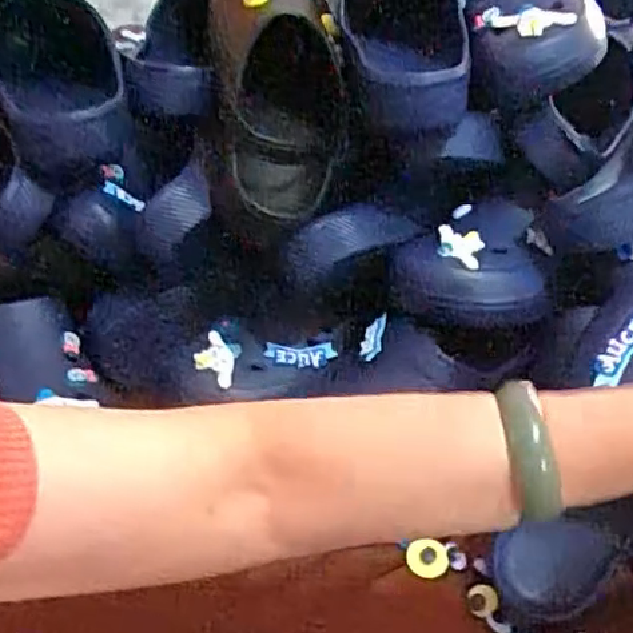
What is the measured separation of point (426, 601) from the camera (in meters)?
0.563

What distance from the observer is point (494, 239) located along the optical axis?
652 mm

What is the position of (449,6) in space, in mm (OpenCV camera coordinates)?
(113, -263, 667)

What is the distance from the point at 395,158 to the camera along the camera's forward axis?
654mm

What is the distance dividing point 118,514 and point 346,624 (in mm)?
276

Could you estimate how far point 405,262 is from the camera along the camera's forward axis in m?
0.635

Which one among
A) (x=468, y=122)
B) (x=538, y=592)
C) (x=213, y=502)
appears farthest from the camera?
(x=468, y=122)

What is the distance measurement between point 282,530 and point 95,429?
99mm

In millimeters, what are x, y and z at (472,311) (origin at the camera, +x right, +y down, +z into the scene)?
(128, -4, 646)

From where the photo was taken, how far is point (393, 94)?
59.8cm

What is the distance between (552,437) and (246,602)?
0.275 m

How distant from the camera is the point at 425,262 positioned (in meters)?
0.629

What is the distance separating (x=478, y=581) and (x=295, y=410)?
27.5 cm

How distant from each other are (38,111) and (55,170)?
0.050 m

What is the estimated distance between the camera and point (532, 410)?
0.365 m

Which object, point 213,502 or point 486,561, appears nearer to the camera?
point 213,502

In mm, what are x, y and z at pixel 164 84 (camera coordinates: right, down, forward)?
(-126, -194, 672)

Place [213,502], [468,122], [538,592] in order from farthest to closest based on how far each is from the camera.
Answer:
1. [468,122]
2. [538,592]
3. [213,502]

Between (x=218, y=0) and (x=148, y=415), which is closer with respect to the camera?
(x=148, y=415)

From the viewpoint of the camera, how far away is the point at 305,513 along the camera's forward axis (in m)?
0.367

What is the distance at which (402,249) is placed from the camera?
2.074 feet

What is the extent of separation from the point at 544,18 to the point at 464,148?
115 millimetres

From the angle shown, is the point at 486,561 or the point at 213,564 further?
the point at 486,561
